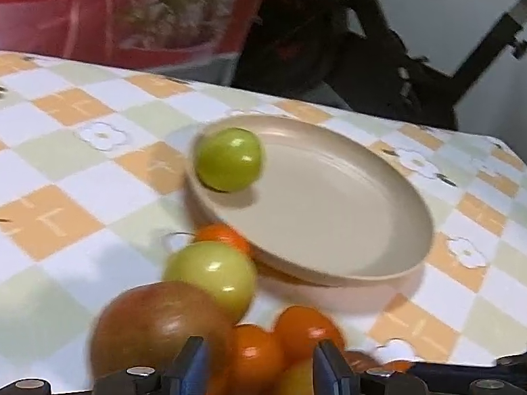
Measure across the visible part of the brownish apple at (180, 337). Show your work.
Physical size ≈ 5.6 cm
Endpoints: (96, 322), (229, 346)
Apparent size = √((229 - 96)² + (346 - 322)²) = 135 px
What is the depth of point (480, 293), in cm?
37.5
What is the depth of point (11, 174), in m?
0.319
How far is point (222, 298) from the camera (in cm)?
23.5
